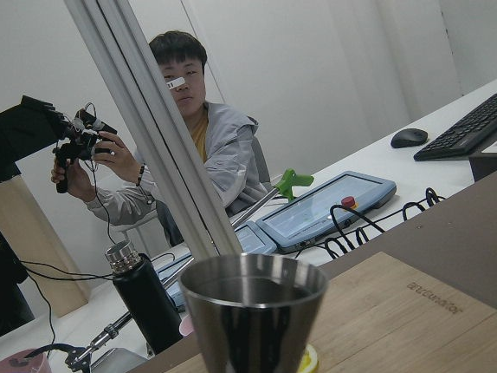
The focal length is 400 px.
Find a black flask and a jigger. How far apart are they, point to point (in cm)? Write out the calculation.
Black flask: at (136, 281), depth ≈ 65.9 cm
Jigger: at (248, 314), depth ≈ 11.2 cm
Gap across the image ≈ 16.9 cm
Depth gap = 65.9 - 11.2 = 54.7 cm
Distance = √(gap across the image² + depth gap²) = √(16.9² + 54.7²) = 57.3 cm
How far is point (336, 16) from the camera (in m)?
2.47
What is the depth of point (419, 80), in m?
2.18
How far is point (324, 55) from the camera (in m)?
2.52
